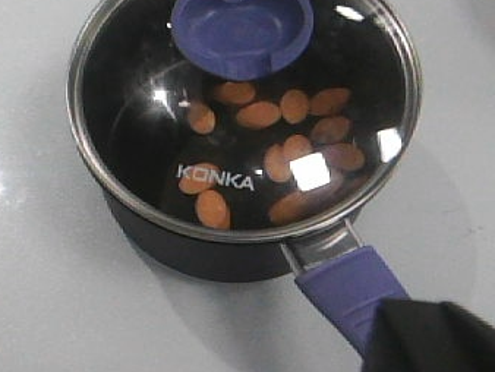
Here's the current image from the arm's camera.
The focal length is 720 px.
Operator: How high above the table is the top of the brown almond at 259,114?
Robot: 3.0 in
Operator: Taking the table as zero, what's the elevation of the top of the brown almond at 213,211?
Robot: 3.1 in
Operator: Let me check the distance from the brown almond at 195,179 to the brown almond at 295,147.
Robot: 2.0 in
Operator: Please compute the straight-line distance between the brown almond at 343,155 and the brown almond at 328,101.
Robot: 1.3 in
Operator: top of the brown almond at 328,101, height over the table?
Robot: 3.1 in
